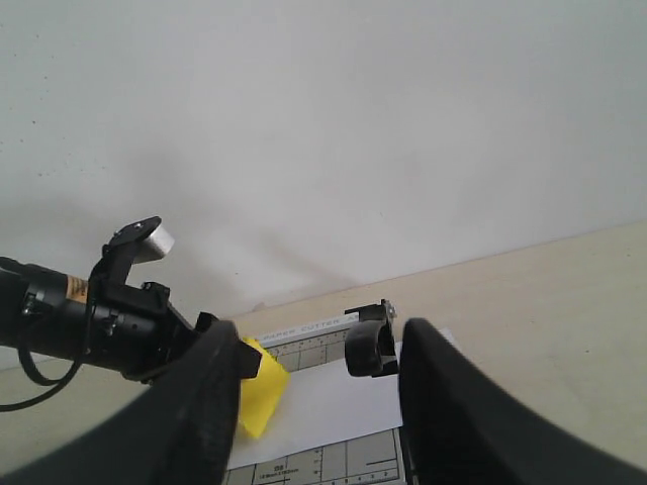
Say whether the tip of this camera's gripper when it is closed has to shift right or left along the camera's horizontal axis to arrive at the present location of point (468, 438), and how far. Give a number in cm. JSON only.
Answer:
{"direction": "right", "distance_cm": 2.2}

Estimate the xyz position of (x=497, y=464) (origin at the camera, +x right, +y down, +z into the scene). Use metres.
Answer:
(0.022, 0.031, 0.064)

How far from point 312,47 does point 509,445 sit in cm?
54.9

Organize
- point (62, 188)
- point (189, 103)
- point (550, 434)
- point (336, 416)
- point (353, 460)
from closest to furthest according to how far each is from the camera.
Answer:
point (550, 434) < point (353, 460) < point (336, 416) < point (189, 103) < point (62, 188)

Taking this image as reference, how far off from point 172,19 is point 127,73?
85mm

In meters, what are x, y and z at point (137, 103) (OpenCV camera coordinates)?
(-0.222, -0.141, 0.606)

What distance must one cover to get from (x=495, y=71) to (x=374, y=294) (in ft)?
1.040

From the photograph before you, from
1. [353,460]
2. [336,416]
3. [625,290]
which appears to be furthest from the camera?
[625,290]

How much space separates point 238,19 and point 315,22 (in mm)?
87

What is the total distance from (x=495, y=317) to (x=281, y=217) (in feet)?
0.959

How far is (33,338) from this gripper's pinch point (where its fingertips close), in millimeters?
296

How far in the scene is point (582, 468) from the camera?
63 mm

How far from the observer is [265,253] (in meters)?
0.690

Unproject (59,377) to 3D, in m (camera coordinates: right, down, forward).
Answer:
(-0.381, 0.228, 0.729)

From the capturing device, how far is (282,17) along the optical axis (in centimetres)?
55.4

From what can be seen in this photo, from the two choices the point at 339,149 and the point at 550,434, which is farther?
the point at 339,149

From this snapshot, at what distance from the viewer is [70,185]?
659mm

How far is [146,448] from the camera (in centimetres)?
6.7

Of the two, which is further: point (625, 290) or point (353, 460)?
point (625, 290)

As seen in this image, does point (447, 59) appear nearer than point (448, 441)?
No

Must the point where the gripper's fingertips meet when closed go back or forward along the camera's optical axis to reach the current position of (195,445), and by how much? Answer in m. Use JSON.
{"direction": "back", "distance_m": 0.039}

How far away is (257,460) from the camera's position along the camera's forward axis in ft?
1.389

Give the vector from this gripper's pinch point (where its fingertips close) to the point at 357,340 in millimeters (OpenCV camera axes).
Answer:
(19, 32, 144)

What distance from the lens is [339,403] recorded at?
458 millimetres

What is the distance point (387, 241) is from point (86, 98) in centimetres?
41.8

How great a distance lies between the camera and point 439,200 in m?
0.643

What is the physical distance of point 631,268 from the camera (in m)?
0.565
